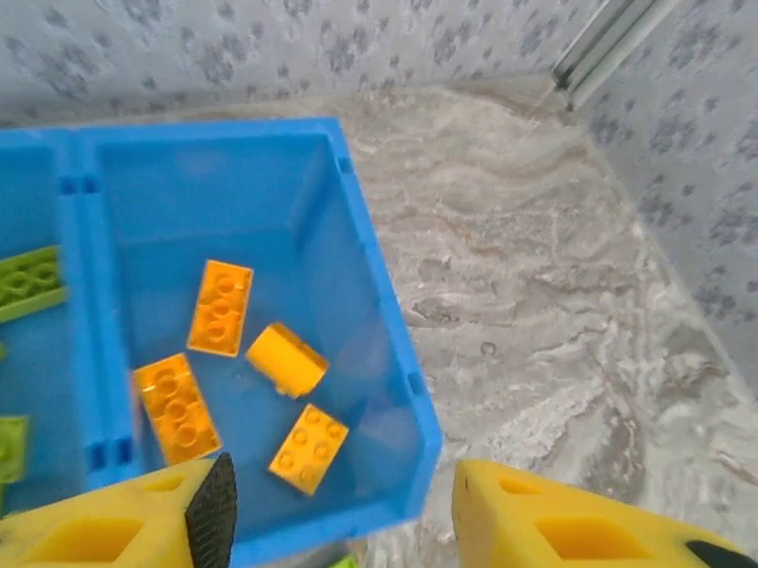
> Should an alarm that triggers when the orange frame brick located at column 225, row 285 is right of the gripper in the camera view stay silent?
yes
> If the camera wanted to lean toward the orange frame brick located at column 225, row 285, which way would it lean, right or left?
left
